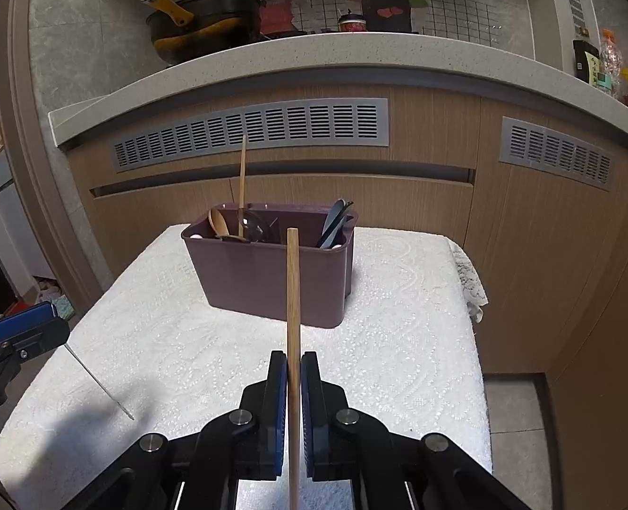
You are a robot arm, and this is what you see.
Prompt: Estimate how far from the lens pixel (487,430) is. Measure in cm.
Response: About 19.5 cm from the camera.

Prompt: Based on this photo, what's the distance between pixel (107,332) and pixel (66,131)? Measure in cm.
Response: My estimate is 56.3 cm.

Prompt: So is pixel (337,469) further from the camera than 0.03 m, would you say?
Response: yep

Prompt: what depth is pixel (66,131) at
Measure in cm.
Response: About 47.8 cm from the camera.

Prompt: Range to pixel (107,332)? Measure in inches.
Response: Roughly 12.5 in.

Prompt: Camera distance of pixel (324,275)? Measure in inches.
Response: It's roughly 10.9 in from the lens.

